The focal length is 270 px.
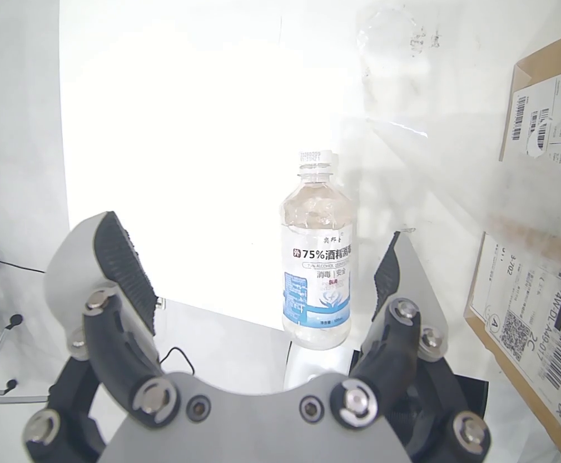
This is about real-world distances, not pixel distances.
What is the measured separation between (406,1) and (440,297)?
273 mm

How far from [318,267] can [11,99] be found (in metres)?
1.597

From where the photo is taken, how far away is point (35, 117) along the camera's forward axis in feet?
3.326

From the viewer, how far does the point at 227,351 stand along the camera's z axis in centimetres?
112.7

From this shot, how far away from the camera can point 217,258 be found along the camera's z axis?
0.316m

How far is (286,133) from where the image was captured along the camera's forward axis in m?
0.263

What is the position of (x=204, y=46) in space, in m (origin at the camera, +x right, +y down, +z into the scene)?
(-0.077, -0.189, 0.255)

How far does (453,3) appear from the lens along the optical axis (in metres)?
0.209

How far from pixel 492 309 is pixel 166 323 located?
1200 mm

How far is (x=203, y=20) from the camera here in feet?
0.814

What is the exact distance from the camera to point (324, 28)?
0.761ft

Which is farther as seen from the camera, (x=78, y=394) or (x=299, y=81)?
(x=299, y=81)

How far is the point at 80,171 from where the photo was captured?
32.5cm

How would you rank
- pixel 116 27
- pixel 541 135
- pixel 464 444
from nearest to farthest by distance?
pixel 464 444
pixel 541 135
pixel 116 27

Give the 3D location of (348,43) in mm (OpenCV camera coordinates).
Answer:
(62, -168, 232)

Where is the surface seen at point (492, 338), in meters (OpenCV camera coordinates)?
(0.174, 0.088, 0.223)

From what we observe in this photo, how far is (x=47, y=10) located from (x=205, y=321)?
143.2cm

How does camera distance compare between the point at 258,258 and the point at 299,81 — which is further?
the point at 258,258

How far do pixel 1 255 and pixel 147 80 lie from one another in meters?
1.726

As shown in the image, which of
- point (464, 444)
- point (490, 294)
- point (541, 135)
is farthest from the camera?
point (490, 294)

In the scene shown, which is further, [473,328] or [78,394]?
[473,328]

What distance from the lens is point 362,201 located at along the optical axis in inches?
10.48

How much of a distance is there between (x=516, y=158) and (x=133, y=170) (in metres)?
0.383
